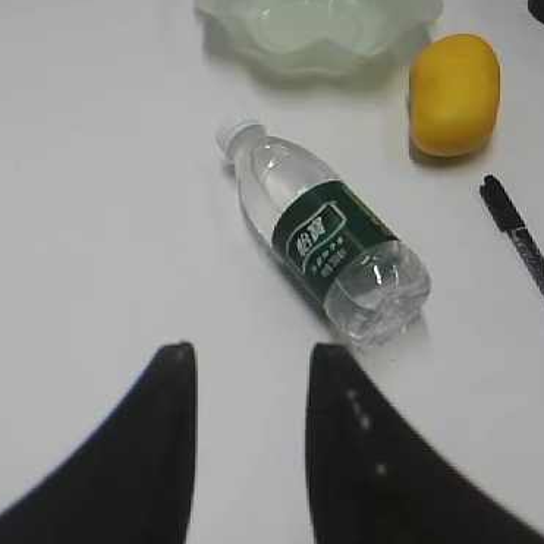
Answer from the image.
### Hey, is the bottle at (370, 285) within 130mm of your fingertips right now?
No

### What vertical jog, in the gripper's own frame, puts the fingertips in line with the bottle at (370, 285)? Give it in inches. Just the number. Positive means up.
-4.0

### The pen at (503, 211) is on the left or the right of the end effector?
right

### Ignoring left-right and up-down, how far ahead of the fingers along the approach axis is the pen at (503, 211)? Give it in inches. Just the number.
13.4

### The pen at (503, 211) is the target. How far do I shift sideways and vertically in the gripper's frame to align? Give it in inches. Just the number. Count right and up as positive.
(6.7, -3.9)

